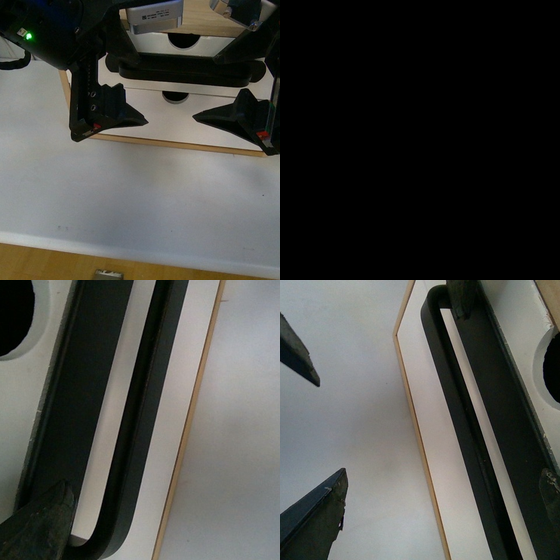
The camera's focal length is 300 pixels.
gripper-frame offset to the handle at (143, 401): left 0.016 m, up 0.031 m, forward 0.010 m
